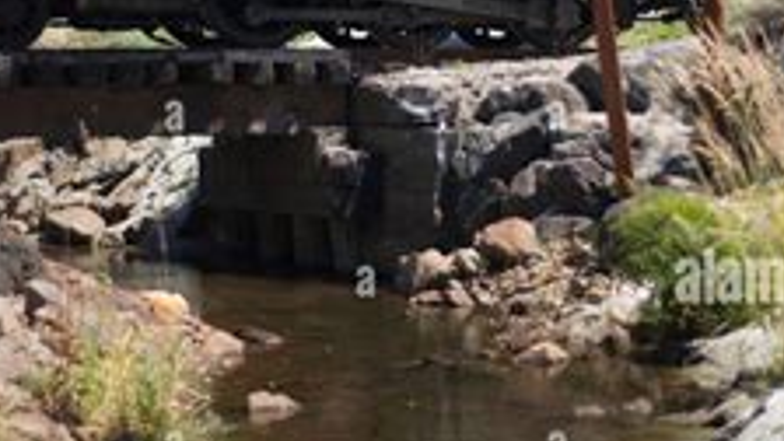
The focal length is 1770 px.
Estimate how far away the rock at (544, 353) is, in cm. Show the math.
Endpoints: (521, 351), (570, 359)
Actual span ≈ 30.1 cm
Span in pixels = sqrt((570 - 521)^2 + (359 - 351)^2) = 50 px
Distance = focal length * actual span / span in pixels = 1770 * 30.1 / 50 = 1065.5 cm
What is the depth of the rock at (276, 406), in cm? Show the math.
Endpoints: (246, 407), (301, 407)
Actual span ≈ 29.3 cm
Span in pixels = 301 - 246 = 55 px
Distance = focal length * actual span / span in pixels = 1770 * 29.3 / 55 = 942.9 cm
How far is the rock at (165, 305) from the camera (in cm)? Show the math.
Endpoints: (140, 302), (190, 310)
Actual span ≈ 34.6 cm
Span in pixels = sqrt((190 - 140)^2 + (310 - 302)^2) = 51 px
Distance = focal length * actual span / span in pixels = 1770 * 34.6 / 51 = 1200.8 cm
